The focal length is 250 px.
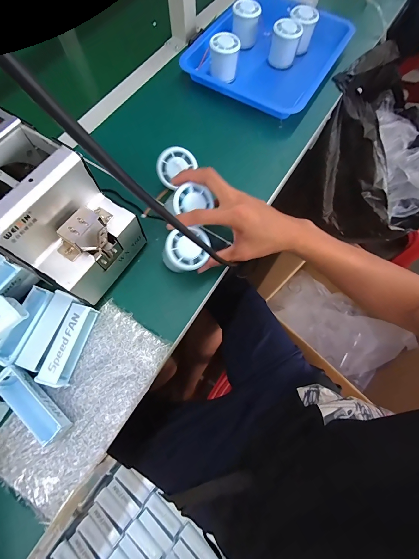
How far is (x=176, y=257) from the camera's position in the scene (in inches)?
12.62

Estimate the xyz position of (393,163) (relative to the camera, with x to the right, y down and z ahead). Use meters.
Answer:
(0.466, -0.294, 0.640)

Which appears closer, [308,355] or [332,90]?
[332,90]

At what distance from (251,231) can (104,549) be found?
2.698 ft

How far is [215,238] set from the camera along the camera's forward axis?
0.40 m

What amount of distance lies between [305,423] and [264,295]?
22.18 inches

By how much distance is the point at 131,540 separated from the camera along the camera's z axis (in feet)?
2.02

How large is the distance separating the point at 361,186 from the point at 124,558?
3.442 ft

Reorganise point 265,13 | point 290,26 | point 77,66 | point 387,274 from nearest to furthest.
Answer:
point 387,274 → point 290,26 → point 265,13 → point 77,66

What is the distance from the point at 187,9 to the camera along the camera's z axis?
50.9cm

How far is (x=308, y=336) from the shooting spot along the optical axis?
101.2cm

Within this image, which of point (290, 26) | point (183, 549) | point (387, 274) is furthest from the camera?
point (183, 549)

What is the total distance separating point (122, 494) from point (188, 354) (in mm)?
381

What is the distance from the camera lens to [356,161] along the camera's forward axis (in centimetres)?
57.4

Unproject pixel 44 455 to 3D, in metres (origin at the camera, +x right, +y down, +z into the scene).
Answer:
(-0.195, 0.207, 0.298)

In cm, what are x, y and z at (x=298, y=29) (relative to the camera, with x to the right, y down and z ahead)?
(17.2, -48.3, 48.8)

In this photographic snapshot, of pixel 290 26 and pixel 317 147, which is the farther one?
pixel 317 147

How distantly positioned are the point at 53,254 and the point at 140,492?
2.217ft

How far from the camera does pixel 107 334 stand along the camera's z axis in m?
0.35

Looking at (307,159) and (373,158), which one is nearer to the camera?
(373,158)

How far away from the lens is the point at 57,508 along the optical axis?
0.28m

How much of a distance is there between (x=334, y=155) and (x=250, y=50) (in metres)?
0.29

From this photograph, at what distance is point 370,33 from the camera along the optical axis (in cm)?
61.6
